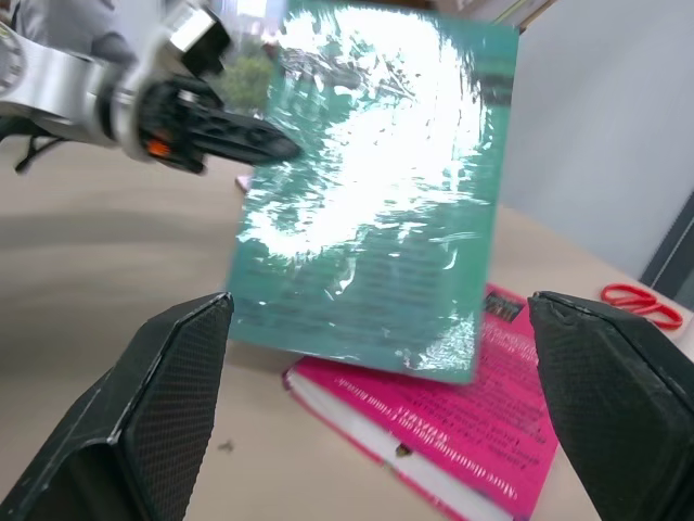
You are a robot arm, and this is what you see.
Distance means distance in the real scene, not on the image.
[request] The spot at [414, 233] to the spot at [452, 52], how far?
[reply] Roughly 12.7 cm
[request] Which sits closer to the camera, the spot at [470, 458] or the spot at [414, 233], in this frame?
[reply] The spot at [470, 458]
[request] I need to know: is the spot at [652, 376] over 4 cm from the camera?
[reply] Yes
[request] Is the spot at [225, 127] less than 10 cm from the camera?
[reply] No
[request] Quick one: the spot at [452, 52] nearer the lens than the spot at [625, 414]?
[reply] No
[request] How far are the spot at [204, 335] and the spot at [225, 127] from each other?
[reply] Roughly 22.4 cm
[request] what is distance of the spot at [204, 335] to the camera
[reply] Roughly 8.3 cm
[request] From the spot at [625, 414], how far is the spot at [470, 458]?
[reply] Roughly 17.0 cm
